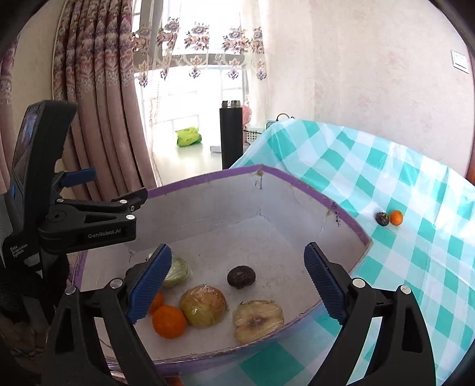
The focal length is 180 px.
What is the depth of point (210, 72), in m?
0.878
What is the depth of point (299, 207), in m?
0.288
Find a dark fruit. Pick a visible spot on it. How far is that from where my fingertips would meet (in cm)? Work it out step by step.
Where the fingertips would meet: at (240, 247), depth ≈ 12.9 cm
Dark fruit: at (241, 276), depth ≈ 24.0 cm
Forward = object depth − fingertip depth = 24.0 − 12.9 = 11.1 cm
Right of the fingertips ≈ 0.3 cm
Down from the fingertips ≈ 7.5 cm
Straight-line distance = √(forward² + right² + down²) = √(11.1² + 0.3² + 7.5²) = 13.4 cm
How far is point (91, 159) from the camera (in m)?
0.528
